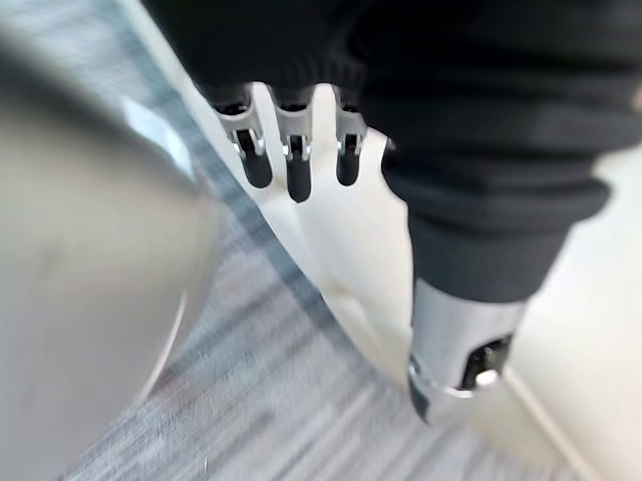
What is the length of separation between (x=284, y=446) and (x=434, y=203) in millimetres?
735

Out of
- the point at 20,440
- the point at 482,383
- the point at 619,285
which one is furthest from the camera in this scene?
the point at 619,285

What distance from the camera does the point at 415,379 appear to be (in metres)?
0.081

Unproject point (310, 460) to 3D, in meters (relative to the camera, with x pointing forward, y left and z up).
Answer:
(0.668, 0.043, -0.465)

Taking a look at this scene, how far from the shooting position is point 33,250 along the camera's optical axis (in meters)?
0.144

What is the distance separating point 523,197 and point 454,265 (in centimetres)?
1.7

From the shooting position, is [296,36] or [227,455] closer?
[296,36]

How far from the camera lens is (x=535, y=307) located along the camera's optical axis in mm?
262

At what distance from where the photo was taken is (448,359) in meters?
0.072

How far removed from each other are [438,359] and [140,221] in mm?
177

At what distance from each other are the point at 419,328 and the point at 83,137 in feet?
0.832

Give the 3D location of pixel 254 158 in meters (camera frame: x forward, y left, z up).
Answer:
(0.156, 0.039, 0.047)

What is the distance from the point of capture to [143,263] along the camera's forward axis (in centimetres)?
17.6

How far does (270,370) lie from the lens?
635 millimetres

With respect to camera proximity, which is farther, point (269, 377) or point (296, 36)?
point (269, 377)

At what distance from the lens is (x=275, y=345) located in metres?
0.641

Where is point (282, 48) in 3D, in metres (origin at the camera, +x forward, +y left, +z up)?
(0.066, 0.010, 0.044)

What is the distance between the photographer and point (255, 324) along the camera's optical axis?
2.048 feet

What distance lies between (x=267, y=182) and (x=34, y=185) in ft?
0.510

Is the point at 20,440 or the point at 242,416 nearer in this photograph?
the point at 20,440

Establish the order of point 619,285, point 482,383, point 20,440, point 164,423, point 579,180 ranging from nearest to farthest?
point 579,180 → point 482,383 → point 20,440 → point 619,285 → point 164,423

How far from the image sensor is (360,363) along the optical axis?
726mm

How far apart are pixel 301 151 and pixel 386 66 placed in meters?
0.117
